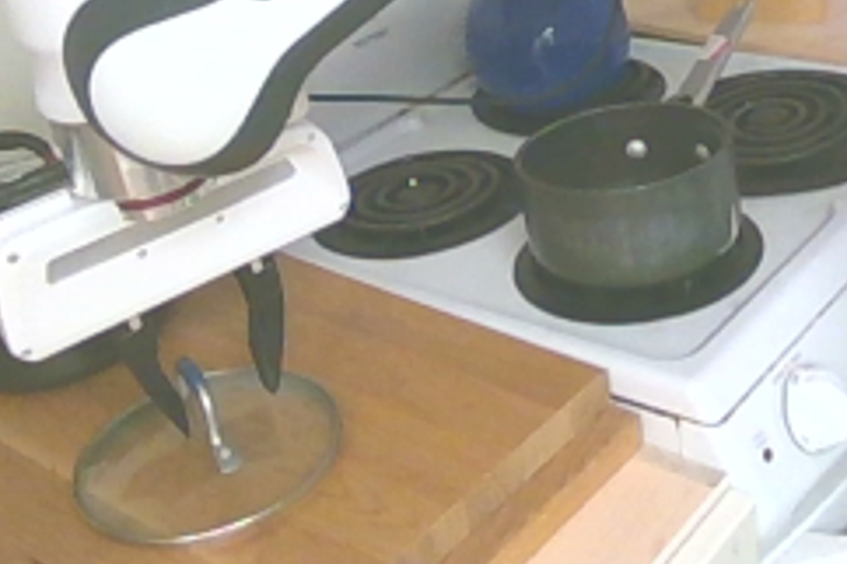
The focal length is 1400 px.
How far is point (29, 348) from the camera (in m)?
0.733
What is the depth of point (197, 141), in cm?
59.7
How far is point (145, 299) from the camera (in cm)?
76.4
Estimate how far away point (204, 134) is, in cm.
59.6
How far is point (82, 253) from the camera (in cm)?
73.7
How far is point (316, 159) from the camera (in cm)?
79.8
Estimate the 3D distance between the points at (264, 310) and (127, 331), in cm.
7.9
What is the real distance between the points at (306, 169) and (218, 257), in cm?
6.8
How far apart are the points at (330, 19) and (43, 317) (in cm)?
27.9
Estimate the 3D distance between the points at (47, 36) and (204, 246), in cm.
15.7
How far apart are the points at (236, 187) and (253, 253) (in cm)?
4.3
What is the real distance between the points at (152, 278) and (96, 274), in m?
0.031
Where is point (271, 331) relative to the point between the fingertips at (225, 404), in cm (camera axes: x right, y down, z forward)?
3.0, -4.6, -1.0
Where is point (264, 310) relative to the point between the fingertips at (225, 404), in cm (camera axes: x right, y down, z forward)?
2.7, -5.9, -1.7
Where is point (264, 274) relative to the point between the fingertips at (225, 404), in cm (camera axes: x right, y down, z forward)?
2.9, -8.1, -2.5
